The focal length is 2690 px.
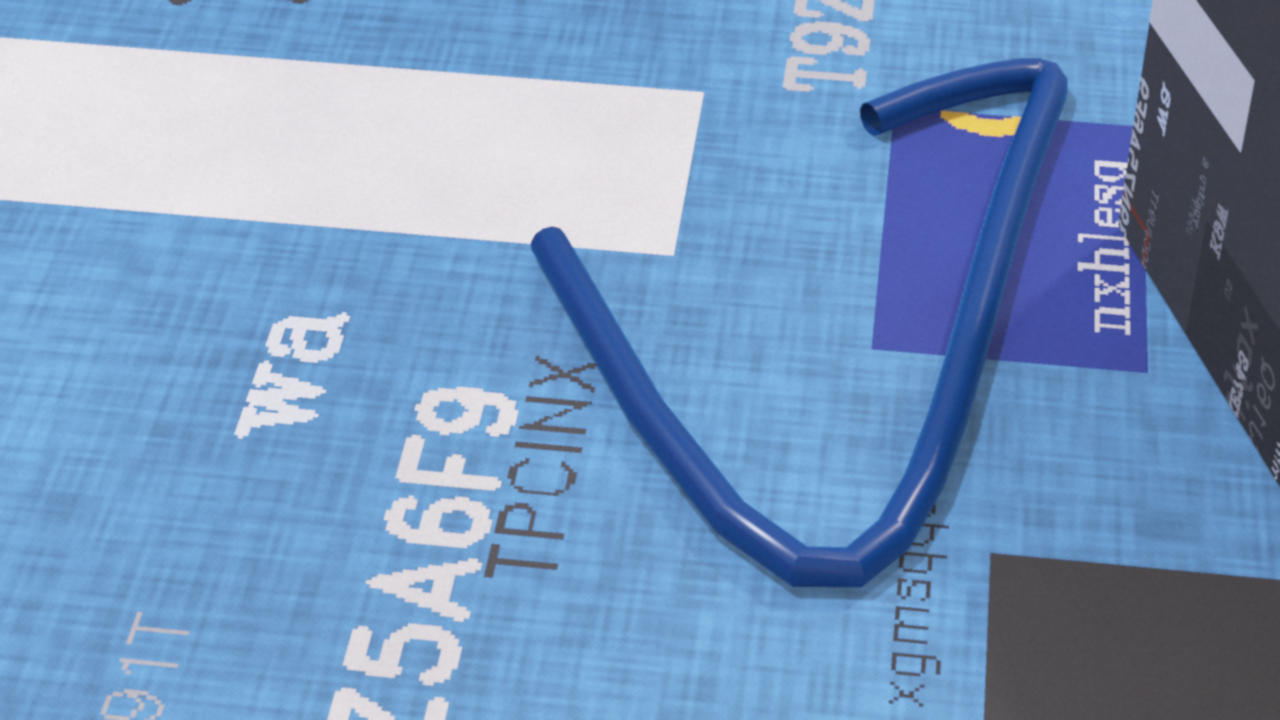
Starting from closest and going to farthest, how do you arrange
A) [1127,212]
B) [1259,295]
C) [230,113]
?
[1259,295] < [1127,212] < [230,113]

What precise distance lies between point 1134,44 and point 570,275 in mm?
127

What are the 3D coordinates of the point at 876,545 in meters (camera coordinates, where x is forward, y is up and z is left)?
(0.389, -0.027, -0.034)

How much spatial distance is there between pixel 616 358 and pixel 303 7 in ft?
0.399

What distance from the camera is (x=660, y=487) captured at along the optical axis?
16.02 inches

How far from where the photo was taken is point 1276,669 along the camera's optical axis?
1.246ft

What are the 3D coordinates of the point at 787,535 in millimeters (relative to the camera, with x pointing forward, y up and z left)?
(391, -25, -21)

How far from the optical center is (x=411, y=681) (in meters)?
0.377

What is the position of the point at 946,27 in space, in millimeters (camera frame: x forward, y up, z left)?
(499, 62, -57)

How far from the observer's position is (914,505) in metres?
0.396

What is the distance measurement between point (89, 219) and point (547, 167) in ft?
0.258

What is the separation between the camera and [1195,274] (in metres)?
0.425

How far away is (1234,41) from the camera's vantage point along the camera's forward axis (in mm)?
397

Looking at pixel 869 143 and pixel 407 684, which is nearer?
pixel 407 684

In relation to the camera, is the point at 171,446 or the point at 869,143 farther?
the point at 869,143

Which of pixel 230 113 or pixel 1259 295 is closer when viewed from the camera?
pixel 1259 295

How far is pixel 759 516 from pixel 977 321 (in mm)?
57

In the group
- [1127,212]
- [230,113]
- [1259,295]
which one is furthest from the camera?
[230,113]

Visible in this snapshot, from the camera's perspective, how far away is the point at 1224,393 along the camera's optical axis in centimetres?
42.1

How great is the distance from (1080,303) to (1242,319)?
3.6 cm

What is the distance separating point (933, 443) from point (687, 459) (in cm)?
3.7

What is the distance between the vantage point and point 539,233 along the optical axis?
17.47 inches

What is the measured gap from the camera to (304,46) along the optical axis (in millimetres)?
494
